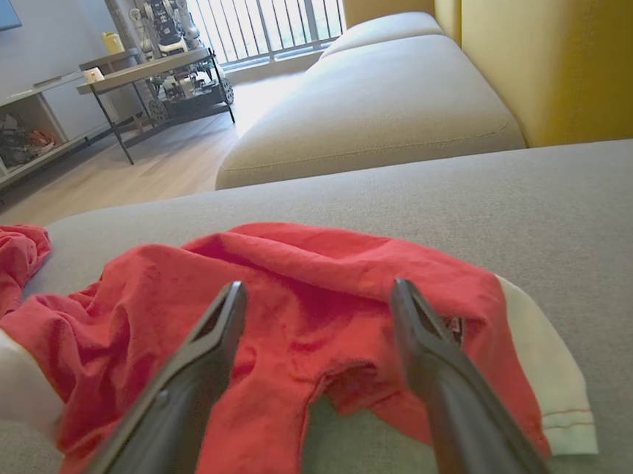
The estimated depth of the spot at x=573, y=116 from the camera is 517 millimeters.
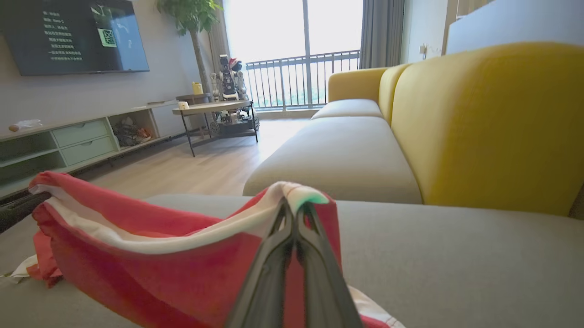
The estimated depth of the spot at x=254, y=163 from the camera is 1986 millimeters.
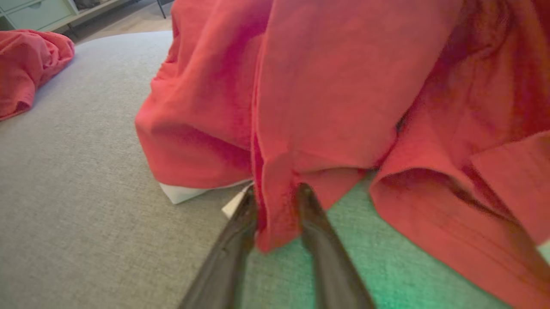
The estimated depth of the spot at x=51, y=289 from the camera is 106 millimeters.
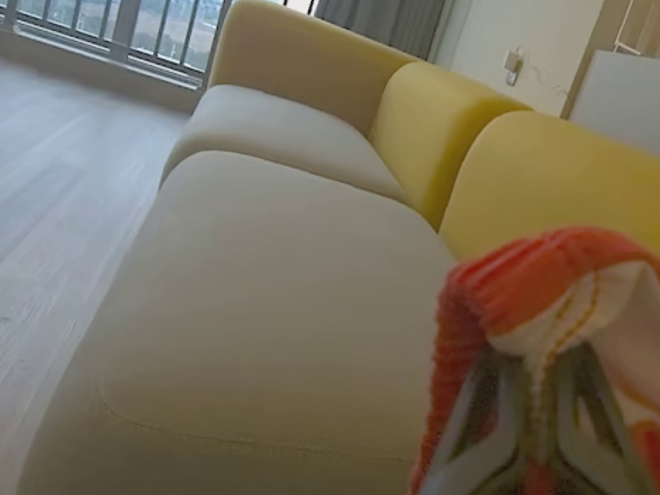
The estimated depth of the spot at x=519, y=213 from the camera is 1288 millimeters.
